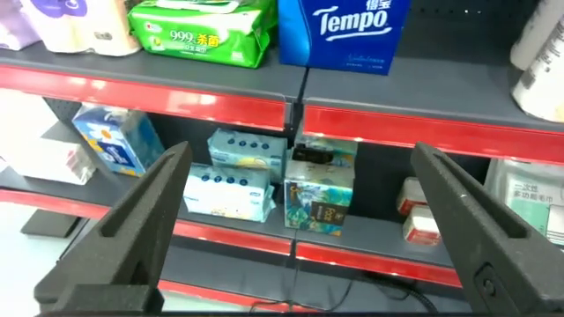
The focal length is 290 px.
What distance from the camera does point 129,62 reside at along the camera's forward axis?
1.384 feet

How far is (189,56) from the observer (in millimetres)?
426

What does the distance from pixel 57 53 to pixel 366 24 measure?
1.516ft

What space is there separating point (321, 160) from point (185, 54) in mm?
310

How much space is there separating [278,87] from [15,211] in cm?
155.5

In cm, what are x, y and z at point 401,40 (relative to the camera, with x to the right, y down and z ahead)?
(19.7, -20.1, 47.8)

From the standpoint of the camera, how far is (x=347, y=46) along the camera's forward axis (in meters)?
0.38

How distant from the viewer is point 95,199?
72.9 centimetres

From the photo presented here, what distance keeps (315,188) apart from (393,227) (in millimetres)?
268

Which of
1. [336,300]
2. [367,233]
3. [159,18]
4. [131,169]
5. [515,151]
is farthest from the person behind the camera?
[336,300]

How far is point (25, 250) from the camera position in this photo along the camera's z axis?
118.8cm

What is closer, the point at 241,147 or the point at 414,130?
the point at 414,130

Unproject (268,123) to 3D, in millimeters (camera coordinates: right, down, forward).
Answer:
(-19, -51, 382)

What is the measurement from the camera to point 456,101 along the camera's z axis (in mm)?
364

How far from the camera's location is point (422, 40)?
47.8cm

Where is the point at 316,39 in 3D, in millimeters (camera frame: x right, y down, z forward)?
(45, -164, 384)

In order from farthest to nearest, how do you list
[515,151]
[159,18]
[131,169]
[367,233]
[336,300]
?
[336,300] > [131,169] > [367,233] > [159,18] > [515,151]

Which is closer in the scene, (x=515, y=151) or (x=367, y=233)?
(x=515, y=151)

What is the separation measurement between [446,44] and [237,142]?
1.588 ft

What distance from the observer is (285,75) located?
0.41 meters

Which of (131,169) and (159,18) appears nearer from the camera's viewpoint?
(159,18)

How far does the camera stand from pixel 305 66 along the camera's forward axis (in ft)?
1.39

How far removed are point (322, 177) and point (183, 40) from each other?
0.33 m
